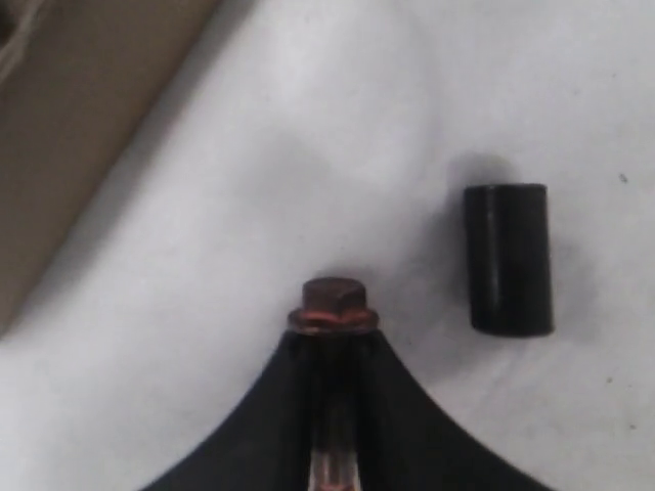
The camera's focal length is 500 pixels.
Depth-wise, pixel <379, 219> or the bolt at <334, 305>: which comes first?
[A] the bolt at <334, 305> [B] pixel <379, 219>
A
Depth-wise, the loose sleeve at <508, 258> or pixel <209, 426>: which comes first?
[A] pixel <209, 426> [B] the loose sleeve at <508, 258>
B
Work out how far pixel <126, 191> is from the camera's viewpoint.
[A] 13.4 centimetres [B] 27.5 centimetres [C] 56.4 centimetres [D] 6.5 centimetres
A
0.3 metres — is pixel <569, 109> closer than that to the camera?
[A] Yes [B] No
A
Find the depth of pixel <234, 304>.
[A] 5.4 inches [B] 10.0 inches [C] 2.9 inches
A
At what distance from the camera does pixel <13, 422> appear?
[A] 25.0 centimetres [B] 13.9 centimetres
B
